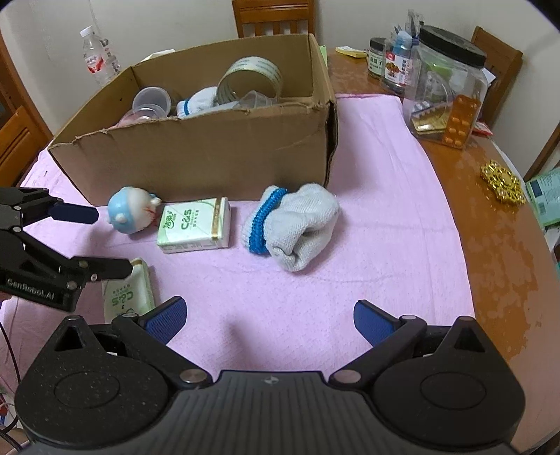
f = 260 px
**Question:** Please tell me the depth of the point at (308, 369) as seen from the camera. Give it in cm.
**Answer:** 16.2 cm

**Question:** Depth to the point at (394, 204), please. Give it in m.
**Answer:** 0.228 m

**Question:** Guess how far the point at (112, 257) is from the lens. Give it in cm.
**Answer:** 23.3 cm

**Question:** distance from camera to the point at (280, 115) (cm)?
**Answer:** 16.1 cm

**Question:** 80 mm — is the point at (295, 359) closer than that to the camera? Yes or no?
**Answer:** No

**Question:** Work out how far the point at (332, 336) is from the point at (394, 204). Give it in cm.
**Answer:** 13.8 cm

